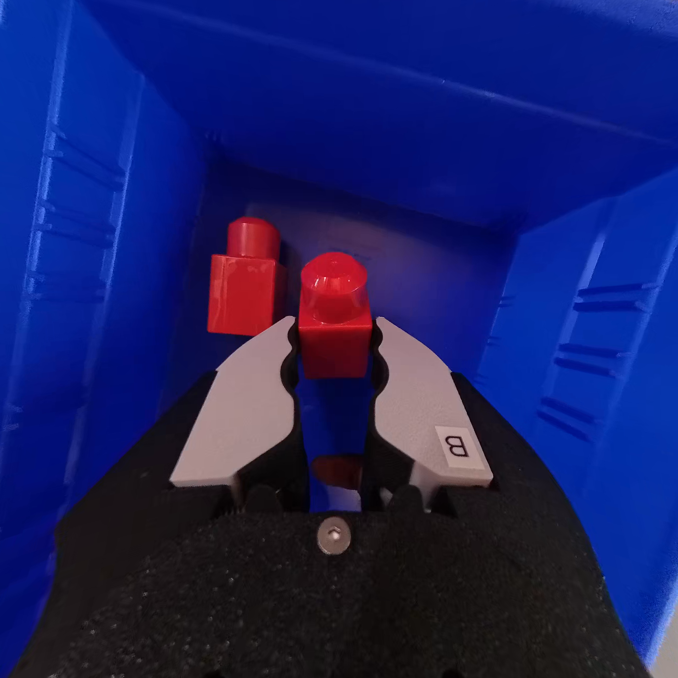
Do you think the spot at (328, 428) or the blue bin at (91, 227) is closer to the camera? the blue bin at (91, 227)
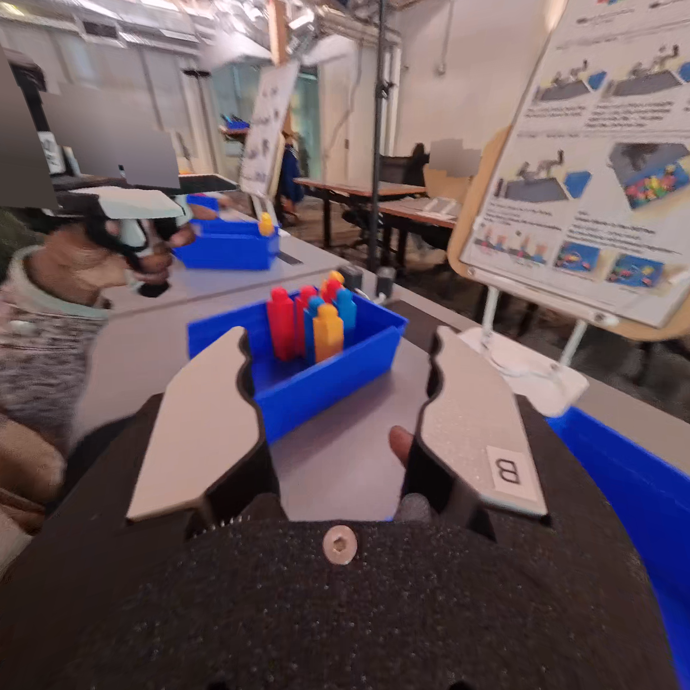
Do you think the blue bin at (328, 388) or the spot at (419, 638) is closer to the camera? the spot at (419, 638)
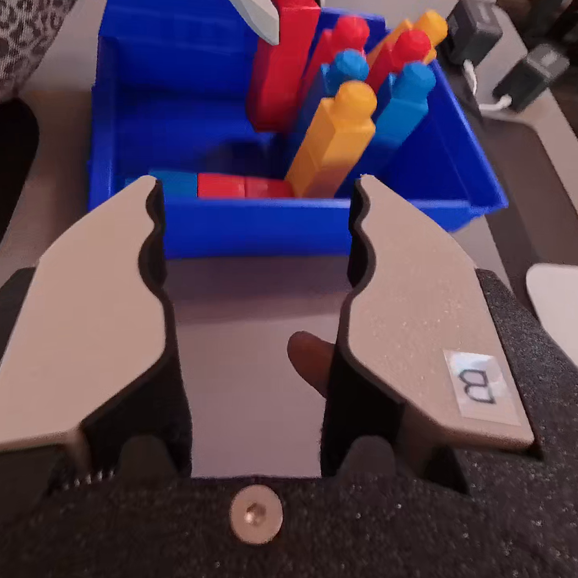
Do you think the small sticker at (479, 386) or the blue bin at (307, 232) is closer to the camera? the small sticker
